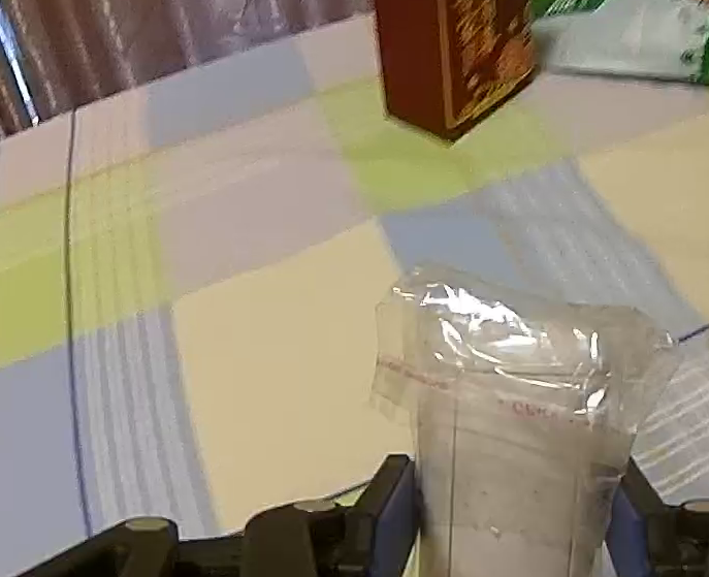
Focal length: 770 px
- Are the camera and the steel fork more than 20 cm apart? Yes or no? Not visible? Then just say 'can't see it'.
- can't see it
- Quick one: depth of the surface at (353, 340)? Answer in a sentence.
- As far as I can tell, the surface at (353, 340) is 43.1 cm from the camera.
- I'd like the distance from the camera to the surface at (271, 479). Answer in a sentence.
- The distance from the camera to the surface at (271, 479) is 37.8 cm.
